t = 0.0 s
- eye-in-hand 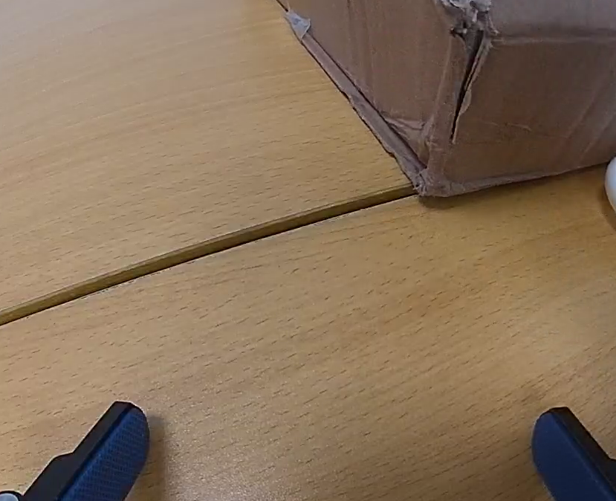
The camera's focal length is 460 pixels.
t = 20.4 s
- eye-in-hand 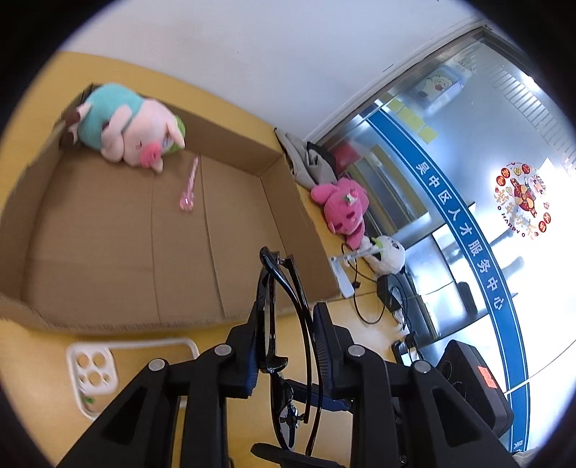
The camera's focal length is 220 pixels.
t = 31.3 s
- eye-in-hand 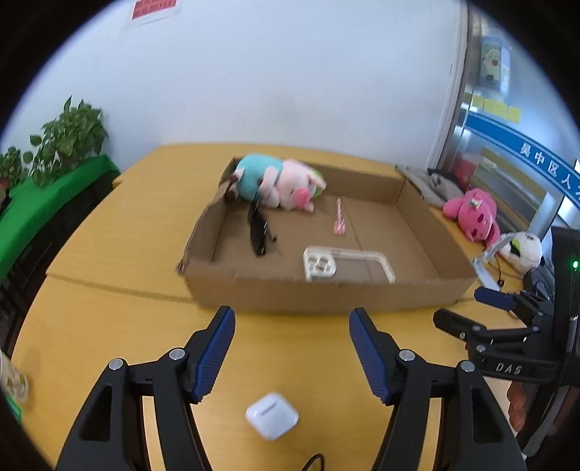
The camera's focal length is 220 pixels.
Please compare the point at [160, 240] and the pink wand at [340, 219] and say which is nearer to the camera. Pretty sure it's the point at [160, 240].
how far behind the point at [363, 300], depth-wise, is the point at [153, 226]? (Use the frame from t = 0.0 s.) About 2.2 centimeters.
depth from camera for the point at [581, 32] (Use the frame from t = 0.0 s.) 10.9 centimeters from the camera.
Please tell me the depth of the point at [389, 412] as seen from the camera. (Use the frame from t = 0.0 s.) Depth: 12.2 centimeters.
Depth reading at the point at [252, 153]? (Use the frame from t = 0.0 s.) That's 19.1 centimeters.
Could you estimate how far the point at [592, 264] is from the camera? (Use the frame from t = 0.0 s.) Around 14.9 centimeters.
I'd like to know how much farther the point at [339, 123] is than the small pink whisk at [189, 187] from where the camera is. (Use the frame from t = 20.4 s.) Estimated 63.8 centimeters.
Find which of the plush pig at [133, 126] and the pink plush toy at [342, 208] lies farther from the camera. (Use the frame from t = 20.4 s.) My answer is the pink plush toy.
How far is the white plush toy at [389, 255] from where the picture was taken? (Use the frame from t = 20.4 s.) Maybe 68.5 centimeters.
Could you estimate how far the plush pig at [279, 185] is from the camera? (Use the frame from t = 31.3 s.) 41.1 centimeters from the camera.
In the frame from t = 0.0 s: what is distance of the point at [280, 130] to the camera 20.0 centimeters, roughly.
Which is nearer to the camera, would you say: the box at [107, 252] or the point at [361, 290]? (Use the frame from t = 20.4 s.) The box at [107, 252] sits closer.
